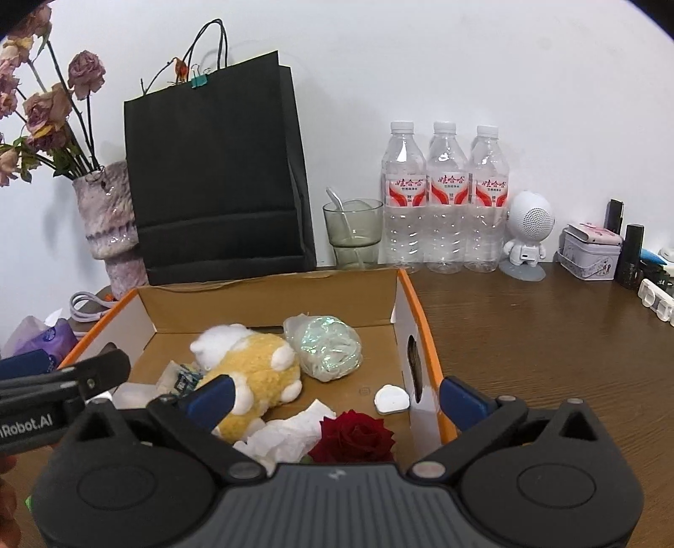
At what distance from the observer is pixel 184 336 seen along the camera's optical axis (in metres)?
0.36

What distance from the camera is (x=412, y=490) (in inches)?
1.95

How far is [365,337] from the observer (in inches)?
13.25

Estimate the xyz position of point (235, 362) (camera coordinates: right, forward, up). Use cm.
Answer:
(-7.9, 22.9, -4.5)

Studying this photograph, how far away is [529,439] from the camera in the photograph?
7.4 cm

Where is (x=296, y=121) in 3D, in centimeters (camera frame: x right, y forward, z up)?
(-5.4, 35.5, 23.6)

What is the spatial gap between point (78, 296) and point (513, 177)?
0.81 meters

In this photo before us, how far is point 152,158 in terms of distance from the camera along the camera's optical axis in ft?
1.12

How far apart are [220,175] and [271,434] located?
12.22 inches

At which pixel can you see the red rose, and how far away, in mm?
(358, 439), 196 mm

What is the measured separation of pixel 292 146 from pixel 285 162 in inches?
1.37

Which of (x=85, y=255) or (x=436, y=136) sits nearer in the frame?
(x=436, y=136)

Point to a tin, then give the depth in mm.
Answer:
(590, 253), 389 mm

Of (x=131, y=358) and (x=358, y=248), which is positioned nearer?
(x=131, y=358)

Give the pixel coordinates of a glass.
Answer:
(354, 230)

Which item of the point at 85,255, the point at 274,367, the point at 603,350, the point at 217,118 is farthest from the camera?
the point at 85,255

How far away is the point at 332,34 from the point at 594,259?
545mm

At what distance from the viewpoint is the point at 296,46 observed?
0.34 metres

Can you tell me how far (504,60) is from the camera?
321 mm

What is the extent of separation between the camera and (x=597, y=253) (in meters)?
0.39

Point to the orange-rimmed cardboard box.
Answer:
[426, 333]

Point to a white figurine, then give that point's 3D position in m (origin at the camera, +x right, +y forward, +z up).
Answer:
(527, 232), at (0.283, 0.400, 0.107)
